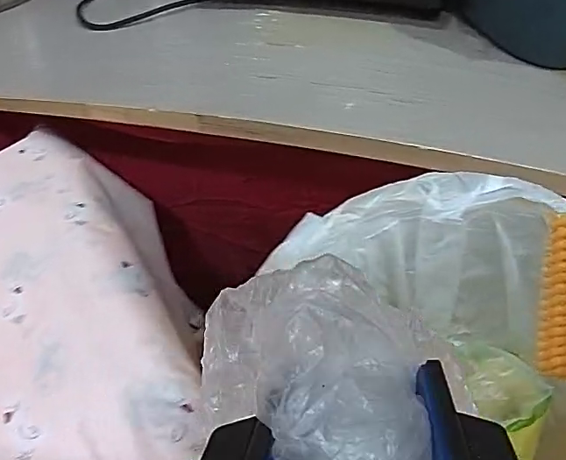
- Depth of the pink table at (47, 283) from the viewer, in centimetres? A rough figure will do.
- About 32 centimetres
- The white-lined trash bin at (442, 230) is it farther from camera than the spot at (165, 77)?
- Nope
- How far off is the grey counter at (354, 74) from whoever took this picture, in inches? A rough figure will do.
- About 17 inches
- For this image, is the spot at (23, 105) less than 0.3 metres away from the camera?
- Nope
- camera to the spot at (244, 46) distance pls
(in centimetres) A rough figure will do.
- About 48 centimetres
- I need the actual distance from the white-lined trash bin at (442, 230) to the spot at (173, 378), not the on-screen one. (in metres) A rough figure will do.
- About 0.18 metres
